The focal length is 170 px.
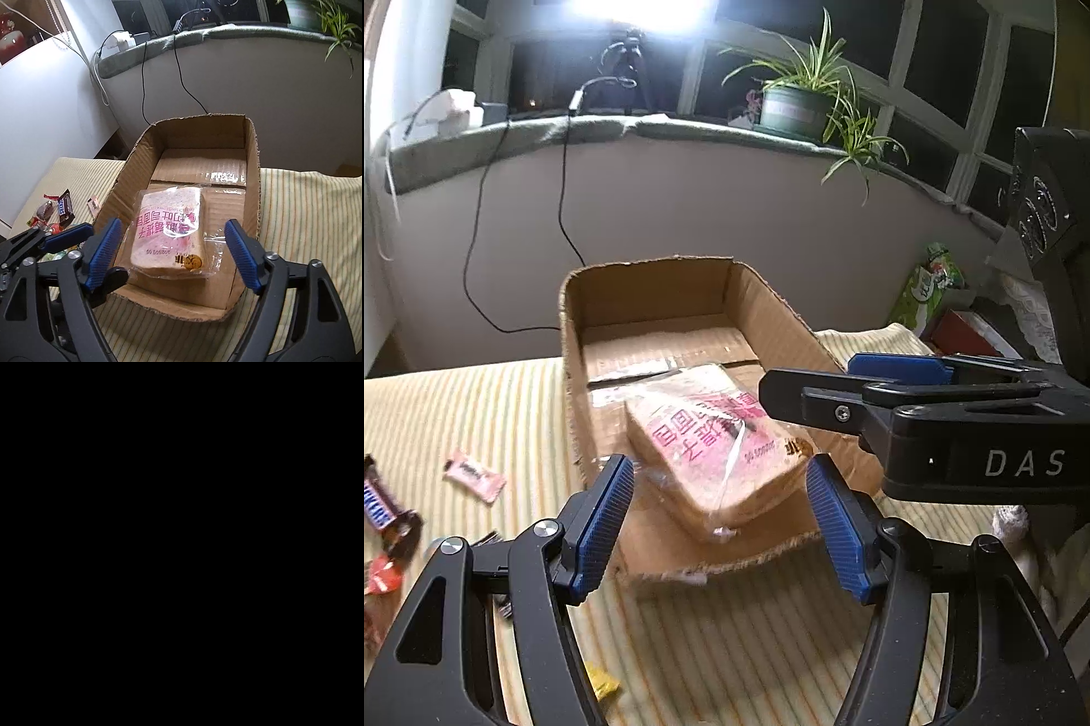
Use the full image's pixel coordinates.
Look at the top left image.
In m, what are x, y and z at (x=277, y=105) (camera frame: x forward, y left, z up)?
(0.416, -0.288, 0.221)

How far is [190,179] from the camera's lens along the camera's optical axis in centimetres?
26.4

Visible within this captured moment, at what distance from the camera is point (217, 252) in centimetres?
18.4

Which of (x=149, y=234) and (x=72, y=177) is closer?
(x=149, y=234)

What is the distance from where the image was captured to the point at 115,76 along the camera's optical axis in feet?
1.678

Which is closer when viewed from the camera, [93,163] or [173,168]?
[173,168]

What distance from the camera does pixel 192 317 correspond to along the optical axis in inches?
3.95

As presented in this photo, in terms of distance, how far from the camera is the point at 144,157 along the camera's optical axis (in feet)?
0.906

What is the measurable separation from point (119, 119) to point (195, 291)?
0.711 meters

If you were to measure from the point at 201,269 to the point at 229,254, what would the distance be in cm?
4.9

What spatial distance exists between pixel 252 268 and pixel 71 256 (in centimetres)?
8.8

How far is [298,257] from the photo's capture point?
0.152 m

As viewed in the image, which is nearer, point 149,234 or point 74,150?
point 149,234

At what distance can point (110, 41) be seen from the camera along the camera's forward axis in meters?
0.407

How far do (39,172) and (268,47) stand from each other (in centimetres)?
77.3

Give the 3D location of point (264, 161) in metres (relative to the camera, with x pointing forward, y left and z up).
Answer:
(0.603, -0.321, 0.072)

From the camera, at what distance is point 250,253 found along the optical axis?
0.077m
